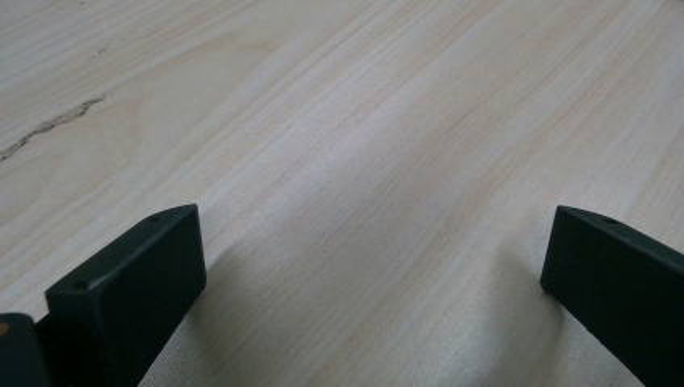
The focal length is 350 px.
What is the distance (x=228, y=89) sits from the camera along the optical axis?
12.9 cm

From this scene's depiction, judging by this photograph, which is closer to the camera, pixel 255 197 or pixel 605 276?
pixel 605 276

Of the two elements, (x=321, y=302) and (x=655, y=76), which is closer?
(x=321, y=302)

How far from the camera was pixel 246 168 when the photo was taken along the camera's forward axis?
0.114 metres

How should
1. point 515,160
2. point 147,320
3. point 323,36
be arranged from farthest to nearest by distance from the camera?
point 323,36 → point 515,160 → point 147,320

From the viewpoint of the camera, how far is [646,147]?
119mm

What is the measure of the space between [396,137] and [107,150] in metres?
0.097

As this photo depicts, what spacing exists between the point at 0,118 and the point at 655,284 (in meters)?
0.191

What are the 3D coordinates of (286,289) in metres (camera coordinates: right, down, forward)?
(-0.016, 0.027, 0.097)

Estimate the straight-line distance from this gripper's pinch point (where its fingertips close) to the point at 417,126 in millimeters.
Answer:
36

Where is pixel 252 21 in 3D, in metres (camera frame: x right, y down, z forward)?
(-0.037, -0.072, 0.145)

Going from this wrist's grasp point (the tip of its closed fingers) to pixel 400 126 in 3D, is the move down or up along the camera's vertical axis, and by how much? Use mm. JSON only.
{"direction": "up", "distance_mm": 31}

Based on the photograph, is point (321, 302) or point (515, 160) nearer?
point (321, 302)

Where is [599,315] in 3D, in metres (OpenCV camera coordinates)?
(0.054, 0.026, 0.074)

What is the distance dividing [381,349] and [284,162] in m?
0.063

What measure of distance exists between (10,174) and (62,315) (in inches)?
3.72

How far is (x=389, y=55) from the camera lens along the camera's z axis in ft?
0.449

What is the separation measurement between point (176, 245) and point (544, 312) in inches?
3.72

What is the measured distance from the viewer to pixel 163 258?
6.7cm

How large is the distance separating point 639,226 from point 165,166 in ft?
0.493

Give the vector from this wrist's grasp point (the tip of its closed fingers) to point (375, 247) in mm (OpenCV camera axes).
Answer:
(0, 8, -11)

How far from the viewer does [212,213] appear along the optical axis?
10.7 cm

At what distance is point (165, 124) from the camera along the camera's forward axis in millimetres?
122

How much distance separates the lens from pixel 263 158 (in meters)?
0.116

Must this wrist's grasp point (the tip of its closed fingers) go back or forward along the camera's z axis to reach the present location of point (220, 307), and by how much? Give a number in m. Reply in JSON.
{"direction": "back", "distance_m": 0.019}

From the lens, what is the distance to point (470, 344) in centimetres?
9.1

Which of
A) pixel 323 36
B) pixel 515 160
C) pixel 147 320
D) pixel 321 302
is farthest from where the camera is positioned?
pixel 323 36
